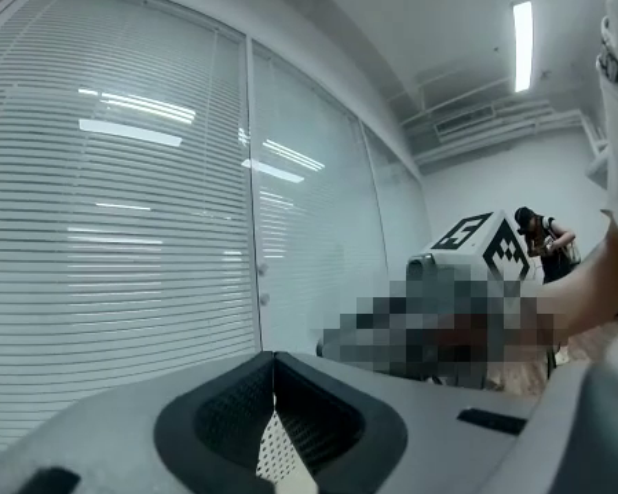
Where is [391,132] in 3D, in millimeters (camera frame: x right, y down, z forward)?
(1026, -1366, 2318)

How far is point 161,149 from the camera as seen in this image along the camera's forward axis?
0.479m

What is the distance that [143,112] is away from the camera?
0.440 metres

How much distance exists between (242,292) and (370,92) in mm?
2647

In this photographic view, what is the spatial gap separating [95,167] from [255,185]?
0.499 metres

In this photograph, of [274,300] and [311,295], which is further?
[311,295]

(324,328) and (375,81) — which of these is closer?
(324,328)

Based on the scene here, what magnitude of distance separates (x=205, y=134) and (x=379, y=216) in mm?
1256

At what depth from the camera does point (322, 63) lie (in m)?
1.376

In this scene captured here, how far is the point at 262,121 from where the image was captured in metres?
0.791

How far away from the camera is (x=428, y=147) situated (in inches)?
115.91

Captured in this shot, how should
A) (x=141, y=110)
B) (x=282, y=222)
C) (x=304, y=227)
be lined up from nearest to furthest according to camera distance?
1. (x=141, y=110)
2. (x=282, y=222)
3. (x=304, y=227)

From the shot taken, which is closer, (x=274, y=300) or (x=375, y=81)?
(x=274, y=300)

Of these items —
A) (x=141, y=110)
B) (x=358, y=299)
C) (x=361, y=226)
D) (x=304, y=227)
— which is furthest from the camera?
(x=361, y=226)

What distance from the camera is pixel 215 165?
1.995 ft

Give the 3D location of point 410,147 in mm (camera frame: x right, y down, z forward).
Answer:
(1646, -1555, 3055)

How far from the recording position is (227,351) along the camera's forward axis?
21.27 inches

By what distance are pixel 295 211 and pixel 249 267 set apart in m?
0.321

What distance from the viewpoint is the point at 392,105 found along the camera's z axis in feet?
8.639

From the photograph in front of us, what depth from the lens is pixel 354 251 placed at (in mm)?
1146

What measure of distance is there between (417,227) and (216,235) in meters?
2.415

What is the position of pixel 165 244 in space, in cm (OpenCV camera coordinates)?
(-37.2, -0.9, 46.3)

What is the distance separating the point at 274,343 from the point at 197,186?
573 millimetres
